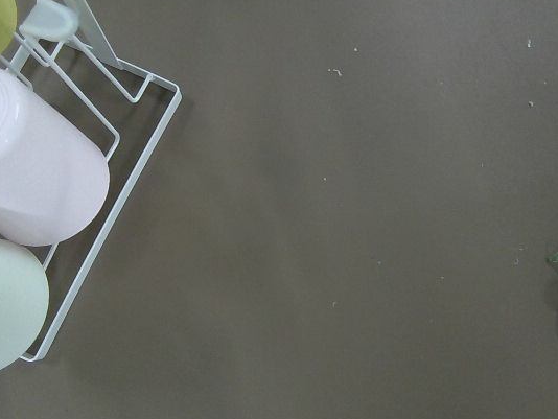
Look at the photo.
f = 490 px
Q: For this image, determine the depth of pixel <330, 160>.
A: 38.2 centimeters from the camera.
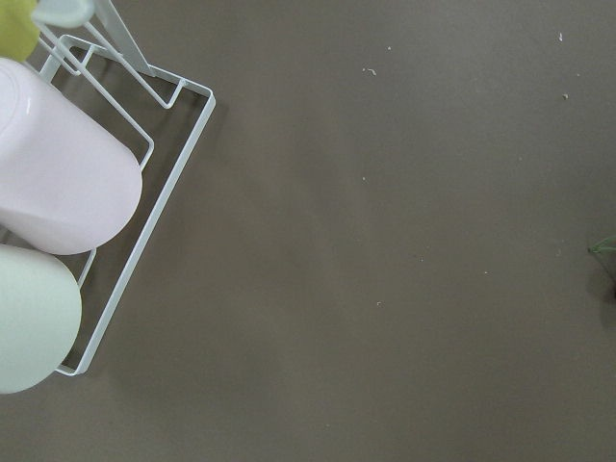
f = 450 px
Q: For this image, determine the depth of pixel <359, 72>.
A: 36.3 centimeters from the camera.
